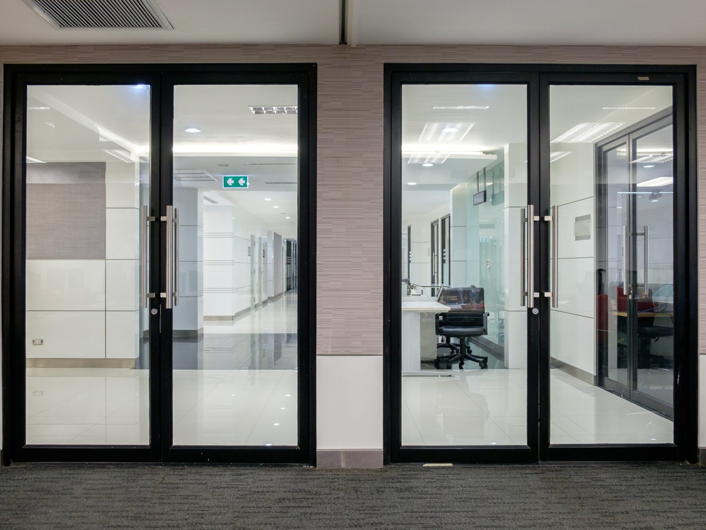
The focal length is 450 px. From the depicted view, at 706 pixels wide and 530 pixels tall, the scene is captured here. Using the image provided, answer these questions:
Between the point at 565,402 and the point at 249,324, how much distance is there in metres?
2.47

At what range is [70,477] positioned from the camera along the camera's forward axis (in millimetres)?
2924

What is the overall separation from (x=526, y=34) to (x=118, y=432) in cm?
398

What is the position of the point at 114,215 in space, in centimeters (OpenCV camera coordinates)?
(-174, -36, 324)

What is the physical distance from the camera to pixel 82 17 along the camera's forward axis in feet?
8.94

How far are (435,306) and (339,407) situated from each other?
47.3 inches

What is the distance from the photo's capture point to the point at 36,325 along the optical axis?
3208 millimetres

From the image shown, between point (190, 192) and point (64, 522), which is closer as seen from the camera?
point (64, 522)

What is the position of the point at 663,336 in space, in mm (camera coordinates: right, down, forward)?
(2333, 535, 3444)

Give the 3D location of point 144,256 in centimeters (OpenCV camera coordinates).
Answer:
(-150, -6, 320)

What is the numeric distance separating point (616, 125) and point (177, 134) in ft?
11.0

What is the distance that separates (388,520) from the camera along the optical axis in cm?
246

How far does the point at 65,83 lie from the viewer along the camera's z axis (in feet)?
10.5

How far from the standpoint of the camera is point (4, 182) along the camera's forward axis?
10.3ft

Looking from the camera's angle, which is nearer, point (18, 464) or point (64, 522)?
point (64, 522)

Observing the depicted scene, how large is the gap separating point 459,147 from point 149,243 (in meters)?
2.48

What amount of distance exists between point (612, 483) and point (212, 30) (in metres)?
3.91

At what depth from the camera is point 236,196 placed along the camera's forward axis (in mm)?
3314

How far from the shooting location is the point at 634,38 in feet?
10.2

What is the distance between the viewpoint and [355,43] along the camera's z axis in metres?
3.08
